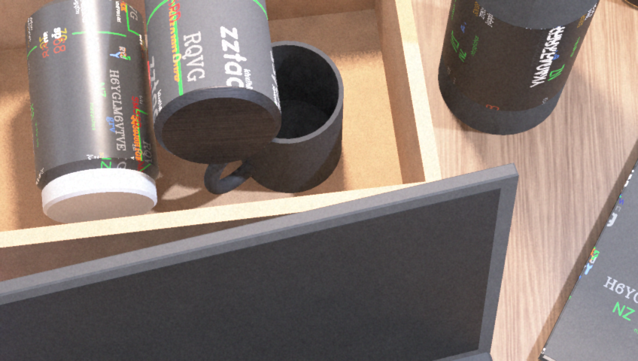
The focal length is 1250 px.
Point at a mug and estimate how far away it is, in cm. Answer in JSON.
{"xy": [301, 116], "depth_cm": 86.9}
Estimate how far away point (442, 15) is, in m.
0.91
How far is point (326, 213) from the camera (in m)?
0.62
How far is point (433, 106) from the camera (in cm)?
88.0
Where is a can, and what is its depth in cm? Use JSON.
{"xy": [211, 78], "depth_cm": 69.8}
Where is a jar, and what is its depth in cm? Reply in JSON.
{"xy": [91, 110], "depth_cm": 76.3}
